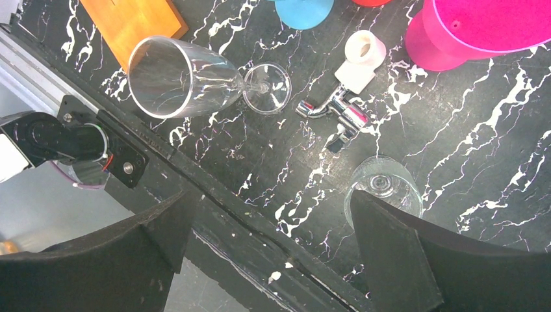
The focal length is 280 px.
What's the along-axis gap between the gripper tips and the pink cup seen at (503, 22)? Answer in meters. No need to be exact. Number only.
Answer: 0.12
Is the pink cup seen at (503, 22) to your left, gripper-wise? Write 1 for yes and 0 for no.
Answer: 0
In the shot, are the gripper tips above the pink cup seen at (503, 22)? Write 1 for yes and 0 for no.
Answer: 0
